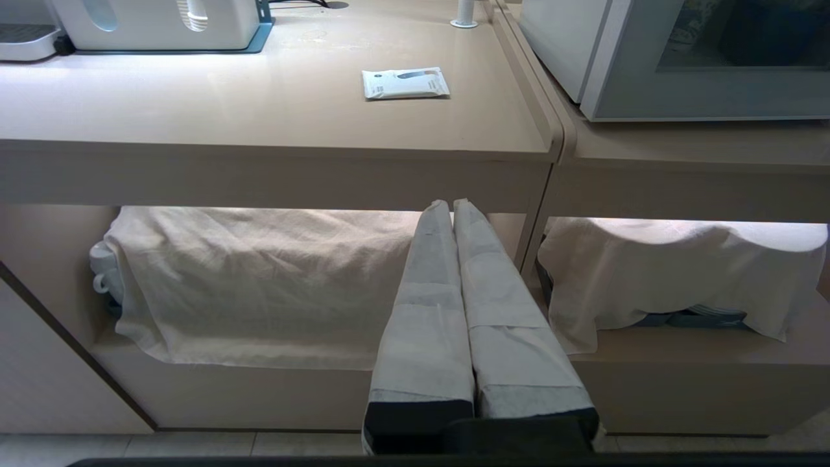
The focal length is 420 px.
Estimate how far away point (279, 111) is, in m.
0.579
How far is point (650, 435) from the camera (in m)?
1.152
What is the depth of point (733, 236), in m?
0.802
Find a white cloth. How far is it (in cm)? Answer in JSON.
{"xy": [260, 286], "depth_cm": 85.2}
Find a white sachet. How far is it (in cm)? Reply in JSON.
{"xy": [393, 83], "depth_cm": 64.5}
